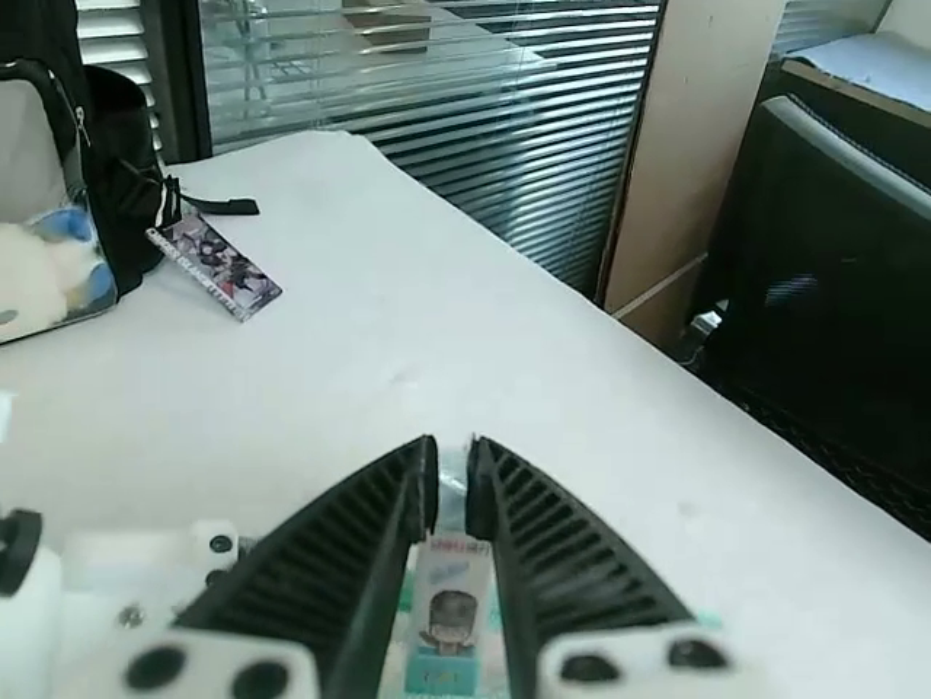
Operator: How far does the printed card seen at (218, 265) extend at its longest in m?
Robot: Probably 0.094 m.
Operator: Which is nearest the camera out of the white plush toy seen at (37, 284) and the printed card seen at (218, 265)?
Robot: The white plush toy is closer to the camera.
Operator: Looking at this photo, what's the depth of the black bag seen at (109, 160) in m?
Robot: It's 0.453 m away.
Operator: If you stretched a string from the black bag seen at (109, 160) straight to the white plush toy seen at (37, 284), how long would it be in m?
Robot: Around 0.097 m.
